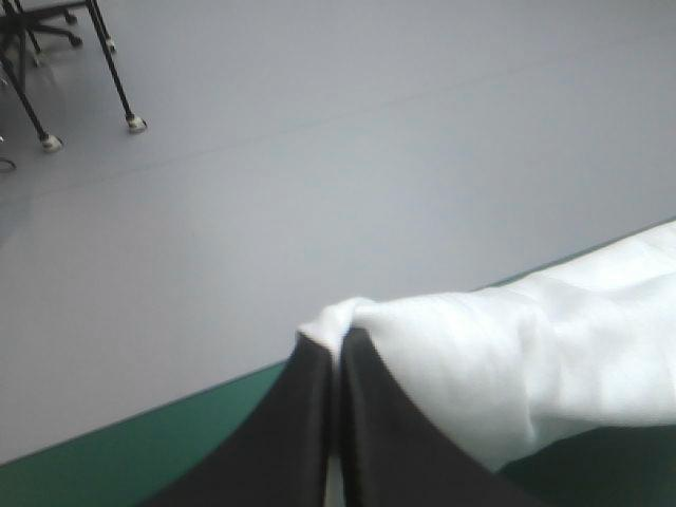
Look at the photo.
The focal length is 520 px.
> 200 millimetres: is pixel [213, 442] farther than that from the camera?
yes
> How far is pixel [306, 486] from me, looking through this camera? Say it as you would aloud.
sixty-three millimetres
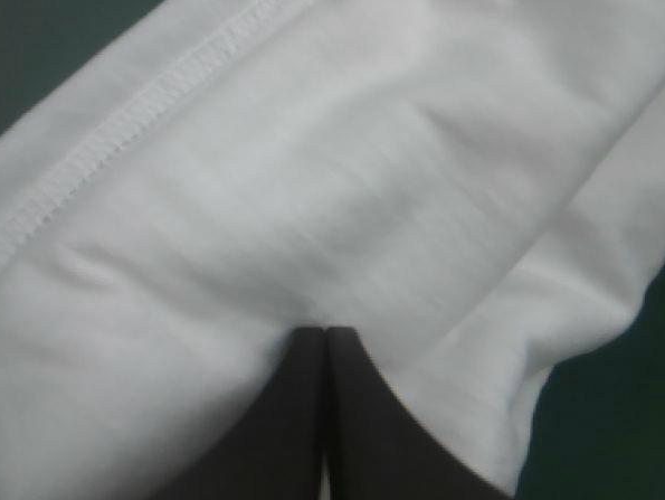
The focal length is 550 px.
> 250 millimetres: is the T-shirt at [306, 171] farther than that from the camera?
no
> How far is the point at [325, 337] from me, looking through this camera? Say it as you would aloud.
one hundred twelve millimetres
